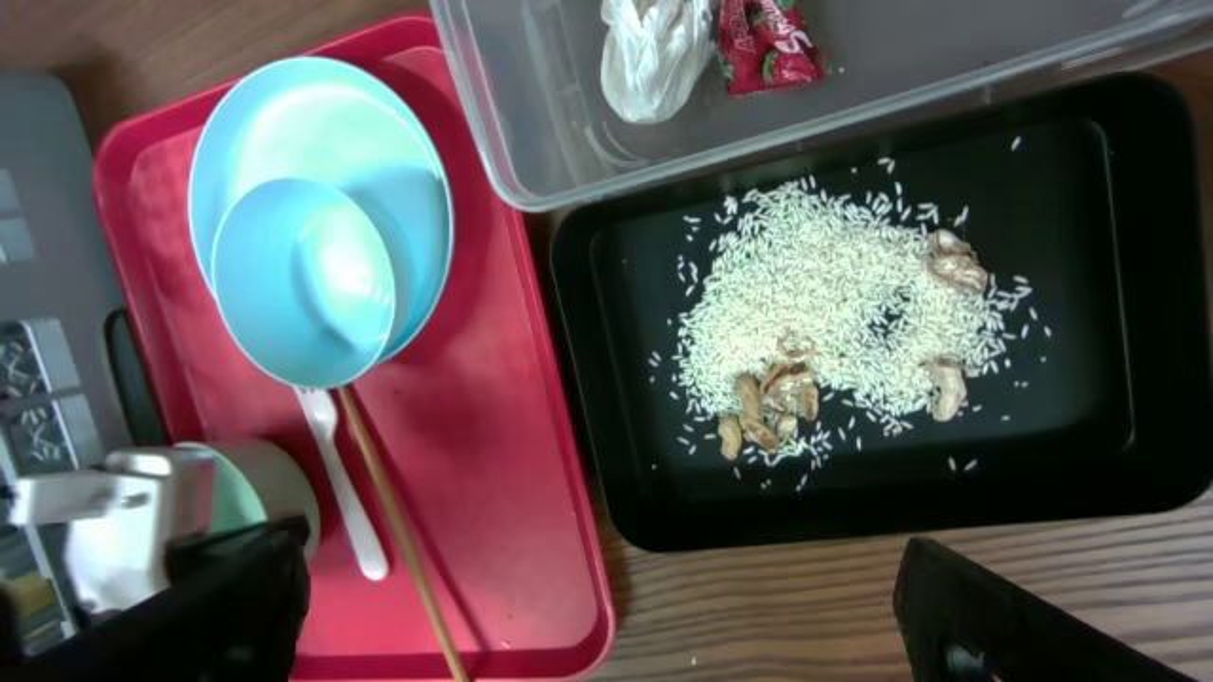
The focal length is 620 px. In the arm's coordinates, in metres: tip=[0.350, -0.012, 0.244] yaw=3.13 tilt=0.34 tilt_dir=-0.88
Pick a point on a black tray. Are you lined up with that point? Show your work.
Black tray: at (1085, 201)
Where the gripper would land: (705, 330)
Error right in the picture ≈ 0.171 m
Error up in the picture ≈ 0.068 m
Picture right, in the arm's axes = (cos(yaw), sin(yaw)) = (cos(3.13), sin(3.13)) = (-1.000, 0.012)
Picture up, in the arm's axes = (-sin(yaw), cos(yaw)) = (-0.012, -1.000)
Move = error right * picture right + error up * picture up = 0.171 * (-1.000, 0.012) + 0.068 * (-0.012, -1.000) = (-0.172, -0.066) m
New position = tip + move = (0.350, -0.012) + (-0.172, -0.066) = (0.178, -0.078) m
Length of the move = sqrt((-0.172)^2 + (-0.066)^2) = 0.184 m
Lined up (within 0.02 m)? 0.184 >= 0.02, so no
